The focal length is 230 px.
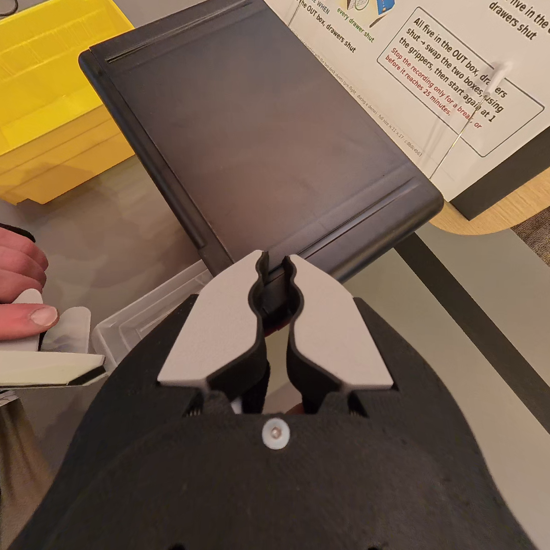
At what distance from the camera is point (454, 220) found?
20.9 centimetres

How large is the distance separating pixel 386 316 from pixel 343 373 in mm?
327

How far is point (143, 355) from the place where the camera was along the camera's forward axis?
70 millimetres

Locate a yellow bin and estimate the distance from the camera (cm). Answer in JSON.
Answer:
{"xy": [44, 104], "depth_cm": 42.3}

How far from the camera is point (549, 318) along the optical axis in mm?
357

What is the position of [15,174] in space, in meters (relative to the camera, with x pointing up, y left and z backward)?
(0.138, 0.357, -0.317)

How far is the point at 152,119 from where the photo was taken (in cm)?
16.7

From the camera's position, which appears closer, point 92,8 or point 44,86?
point 92,8

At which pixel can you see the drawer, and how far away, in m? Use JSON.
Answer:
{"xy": [149, 315], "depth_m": 0.305}

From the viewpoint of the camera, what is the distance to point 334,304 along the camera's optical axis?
0.090 meters

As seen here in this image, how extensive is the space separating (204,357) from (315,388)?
1.36 inches

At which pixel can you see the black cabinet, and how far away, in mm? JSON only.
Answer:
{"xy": [261, 143], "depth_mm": 165}

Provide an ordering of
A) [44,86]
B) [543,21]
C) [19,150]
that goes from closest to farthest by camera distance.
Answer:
[543,21]
[19,150]
[44,86]

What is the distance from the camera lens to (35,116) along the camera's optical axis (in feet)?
1.379

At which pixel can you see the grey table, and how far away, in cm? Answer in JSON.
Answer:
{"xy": [416, 327], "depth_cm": 35.0}

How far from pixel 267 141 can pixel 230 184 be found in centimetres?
4.3

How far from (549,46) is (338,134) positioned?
0.149m

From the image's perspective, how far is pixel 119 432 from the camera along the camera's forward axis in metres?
0.052

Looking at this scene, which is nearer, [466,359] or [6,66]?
[466,359]

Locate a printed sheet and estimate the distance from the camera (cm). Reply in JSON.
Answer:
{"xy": [446, 59], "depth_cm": 18.4}

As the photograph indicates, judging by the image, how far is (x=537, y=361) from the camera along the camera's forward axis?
342mm

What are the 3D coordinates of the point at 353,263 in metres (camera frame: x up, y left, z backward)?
(0.007, -0.051, -0.148)
